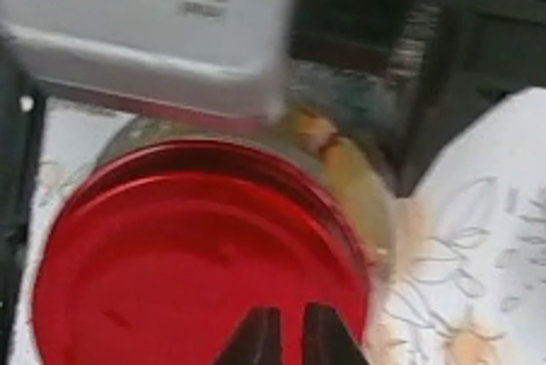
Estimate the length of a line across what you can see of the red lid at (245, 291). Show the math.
Physical span: about 6.1 cm
Edges: (35, 286), (368, 295)
Span in pixels = sqrt((368 - 35)^2 + (295 - 286)^2) = 333 px
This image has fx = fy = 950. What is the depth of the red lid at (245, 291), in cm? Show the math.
Depth = focal length * physical span / span in pixels = 950 * 6.1 / 333 = 17.4 cm
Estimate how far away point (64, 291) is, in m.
0.17
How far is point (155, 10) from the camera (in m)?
0.13
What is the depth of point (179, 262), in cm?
17.0
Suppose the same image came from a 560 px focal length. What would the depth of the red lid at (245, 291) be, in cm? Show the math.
Depth = focal length * physical span / span in pixels = 560 * 6.1 / 333 = 10.3 cm
